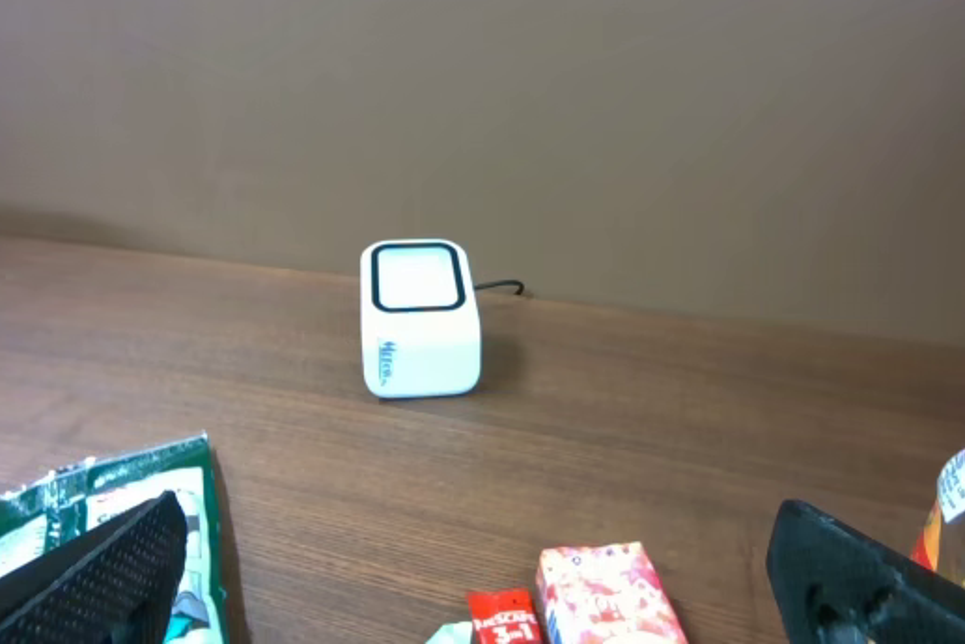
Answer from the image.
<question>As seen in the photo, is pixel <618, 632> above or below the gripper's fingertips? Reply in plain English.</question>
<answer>Pixel <618, 632> appears below the gripper's fingertips in the photo.</answer>
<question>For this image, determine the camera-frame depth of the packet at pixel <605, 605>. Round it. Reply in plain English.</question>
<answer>Close to 27 cm.</answer>
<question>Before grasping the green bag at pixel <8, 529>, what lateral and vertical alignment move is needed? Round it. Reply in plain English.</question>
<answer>Move 25 cm to the left and 17 cm down.</answer>
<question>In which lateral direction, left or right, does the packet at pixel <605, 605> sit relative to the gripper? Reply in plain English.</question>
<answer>For the packet at pixel <605, 605>, it's right.</answer>
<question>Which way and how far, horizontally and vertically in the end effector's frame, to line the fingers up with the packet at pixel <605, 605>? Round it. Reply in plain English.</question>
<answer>The sideways and vertical offset from the gripper's axis to the packet at pixel <605, 605> is 6 cm to the right and 16 cm down.</answer>
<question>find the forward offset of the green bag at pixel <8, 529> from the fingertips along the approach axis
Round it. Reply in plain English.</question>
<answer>Roughly 17 cm ahead of the tips.</answer>
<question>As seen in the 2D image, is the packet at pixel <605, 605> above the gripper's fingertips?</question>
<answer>No.</answer>
